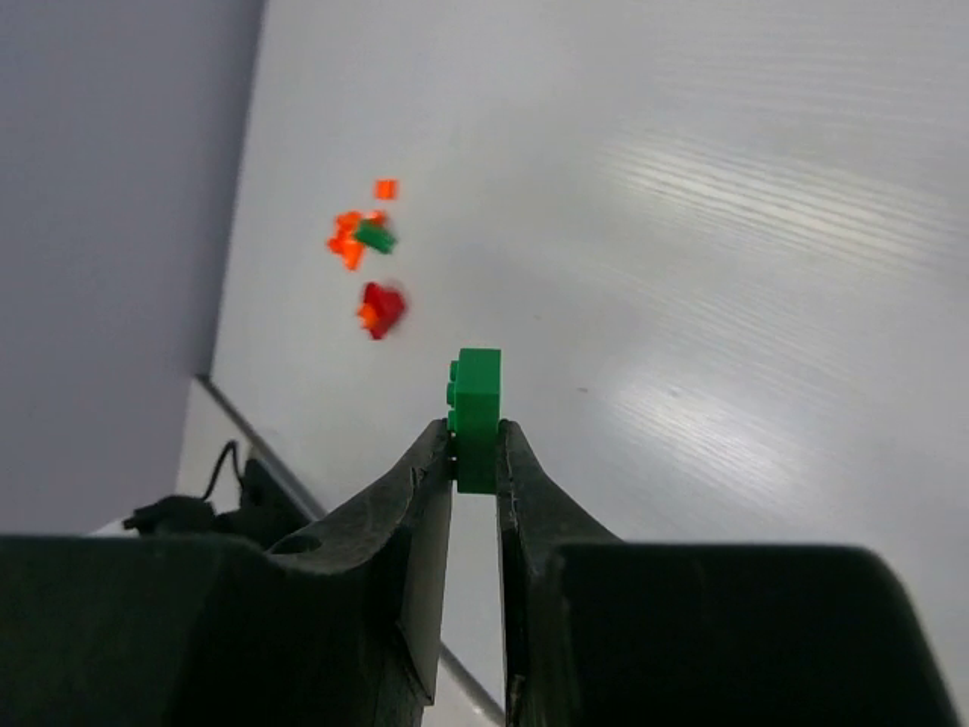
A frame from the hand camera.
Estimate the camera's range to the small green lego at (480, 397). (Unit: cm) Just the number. 13.4
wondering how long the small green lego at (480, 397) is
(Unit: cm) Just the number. 3.4
